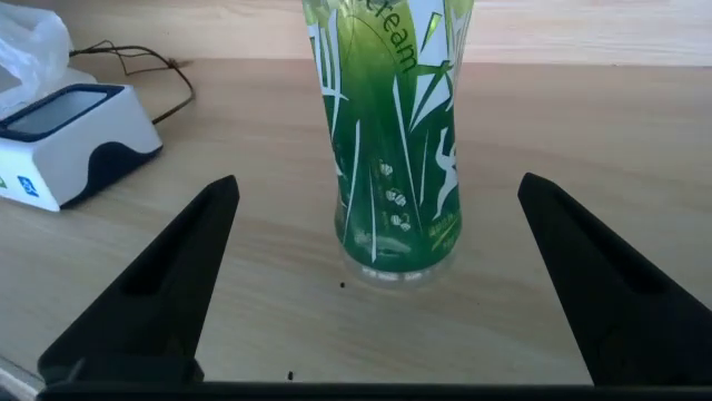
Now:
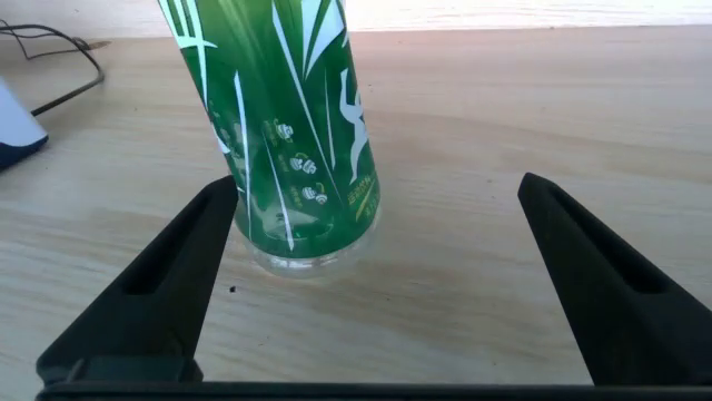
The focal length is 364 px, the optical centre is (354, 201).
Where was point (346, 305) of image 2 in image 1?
[425, 314]
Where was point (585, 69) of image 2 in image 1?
[649, 109]
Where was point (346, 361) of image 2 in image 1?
[428, 360]
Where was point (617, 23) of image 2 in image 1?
[685, 63]
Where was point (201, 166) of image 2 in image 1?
[290, 182]
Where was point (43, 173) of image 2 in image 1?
[157, 179]
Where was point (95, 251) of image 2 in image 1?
hidden
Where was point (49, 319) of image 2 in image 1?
hidden
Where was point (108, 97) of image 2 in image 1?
[201, 113]
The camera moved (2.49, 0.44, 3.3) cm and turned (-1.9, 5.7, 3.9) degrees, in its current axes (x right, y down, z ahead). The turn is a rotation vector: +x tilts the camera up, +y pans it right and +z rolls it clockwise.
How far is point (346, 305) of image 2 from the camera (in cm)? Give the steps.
In image 1: (425, 314)
Lens distortion: small
Corrected for the turn = (425, 314) rotated by (1.9, -5.7, -3.9) degrees = (394, 296)
Disparity in x = 394 − 346 = 48 px
Pixels from centre = 394 − 354 = 40 px
Depth = (focal length × move right − pixels from centre × move ahead) ÷ disparity = (364 × 2.49 − 40 × 3.3) ÷ 48 = (906.36 − 132) ÷ 48 = 774.36 ÷ 48 = 16.1 cm
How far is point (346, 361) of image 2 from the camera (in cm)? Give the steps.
In image 1: (428, 360)
Lens distortion: small
Corrected for the turn = (428, 360) rotated by (1.9, -5.7, -3.9) degrees = (400, 339)
Disparity in x = 400 − 346 = 54 px
Pixels from centre = 400 − 354 = 46 px
Depth = (focal length × move right − pixels from centre × move ahead) ÷ disparity = (364 × 2.49 − 46 × 3.3) ÷ 54 = (906.36 − 151.8) ÷ 54 = 754.56 ÷ 54 = 14.0 cm
